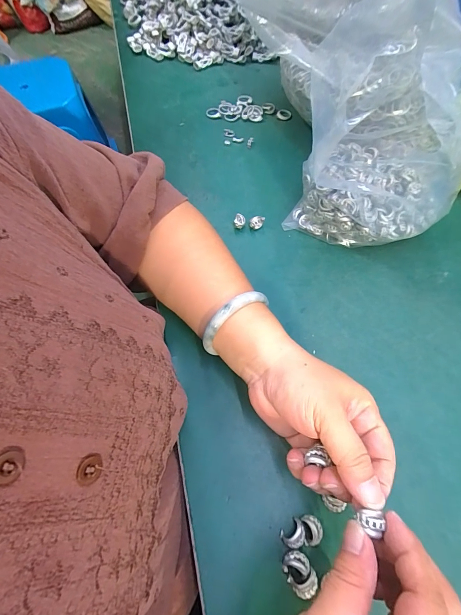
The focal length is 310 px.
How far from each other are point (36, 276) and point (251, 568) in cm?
24.8

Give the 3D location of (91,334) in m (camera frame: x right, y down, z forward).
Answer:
(-0.078, 0.014, 0.179)

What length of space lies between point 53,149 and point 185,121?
1.039 ft

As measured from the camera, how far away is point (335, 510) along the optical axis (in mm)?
245

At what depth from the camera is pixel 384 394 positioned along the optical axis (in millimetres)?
290

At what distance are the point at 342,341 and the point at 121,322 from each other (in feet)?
0.705

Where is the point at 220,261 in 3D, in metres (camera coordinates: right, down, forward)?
(-0.008, -0.042, 0.266)

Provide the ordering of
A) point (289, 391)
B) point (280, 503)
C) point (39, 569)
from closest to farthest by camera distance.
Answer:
point (39, 569) → point (289, 391) → point (280, 503)

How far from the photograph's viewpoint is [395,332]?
0.312 meters

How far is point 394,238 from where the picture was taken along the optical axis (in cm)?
31.6

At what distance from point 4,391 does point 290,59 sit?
0.428 meters

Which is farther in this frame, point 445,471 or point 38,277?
point 445,471

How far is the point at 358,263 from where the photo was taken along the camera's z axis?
348 millimetres

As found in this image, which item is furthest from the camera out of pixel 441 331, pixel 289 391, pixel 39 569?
pixel 441 331

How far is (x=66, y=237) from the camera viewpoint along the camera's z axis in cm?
19.2

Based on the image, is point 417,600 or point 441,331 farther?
point 441,331

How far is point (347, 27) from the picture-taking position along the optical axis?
29.1 cm

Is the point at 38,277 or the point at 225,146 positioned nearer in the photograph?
the point at 38,277

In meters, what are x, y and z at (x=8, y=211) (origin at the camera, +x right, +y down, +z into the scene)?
(-0.115, -0.051, 0.160)

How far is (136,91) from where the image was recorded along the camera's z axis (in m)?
0.487

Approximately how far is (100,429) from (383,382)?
24.5 cm

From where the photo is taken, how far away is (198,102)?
46.4cm

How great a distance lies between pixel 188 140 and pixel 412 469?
0.461m
